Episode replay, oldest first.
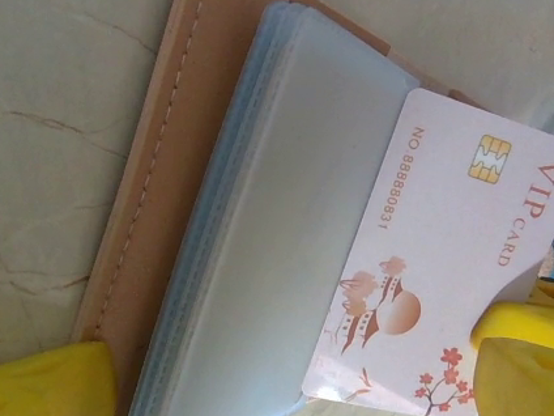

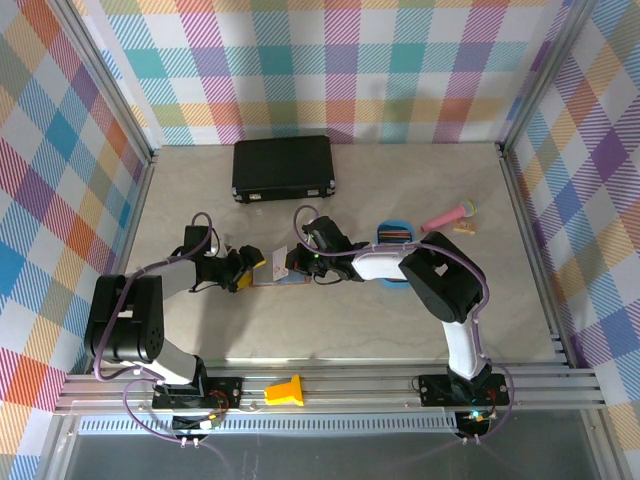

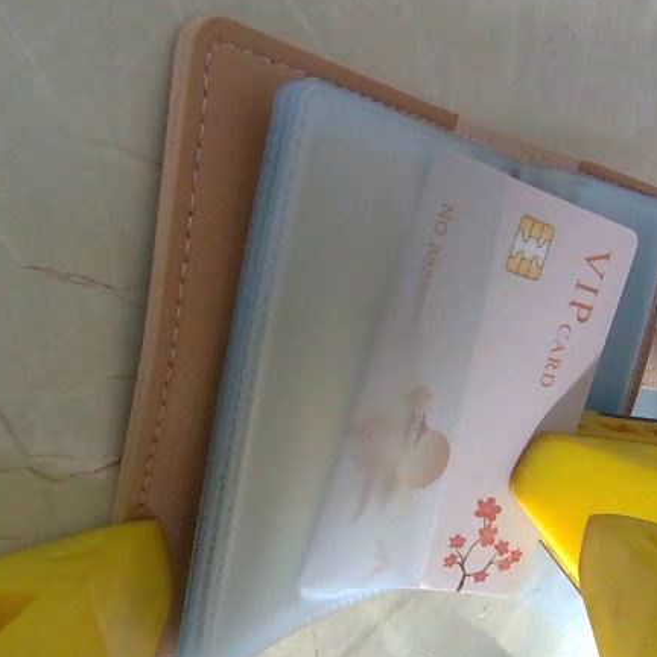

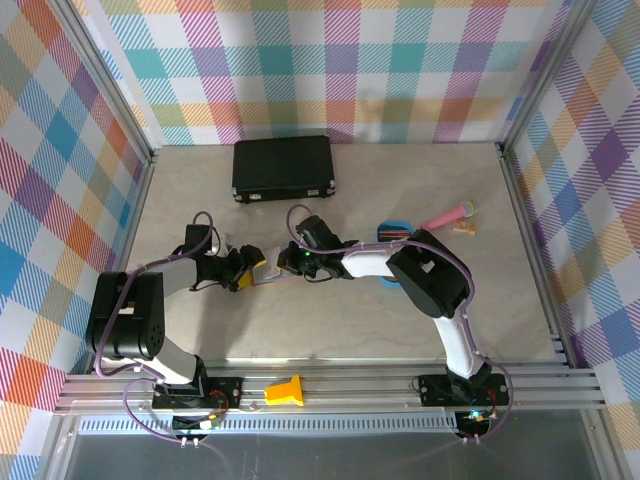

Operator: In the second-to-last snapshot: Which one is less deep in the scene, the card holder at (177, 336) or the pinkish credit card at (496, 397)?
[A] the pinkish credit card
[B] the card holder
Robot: B
